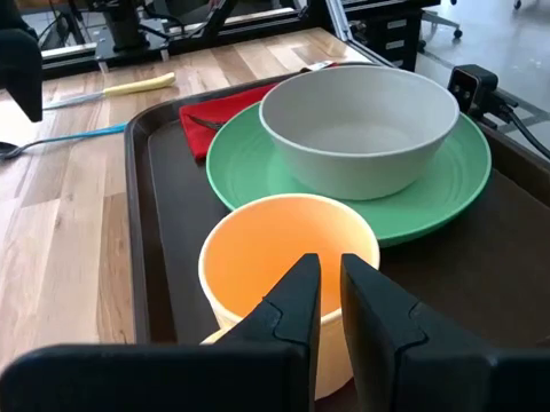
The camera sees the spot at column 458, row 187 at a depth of 31.0 cm.
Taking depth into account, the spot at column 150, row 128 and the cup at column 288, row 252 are 33.3 cm apart.
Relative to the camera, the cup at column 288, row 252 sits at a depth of 22.7 cm.
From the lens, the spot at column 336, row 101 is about 40.0 cm away.
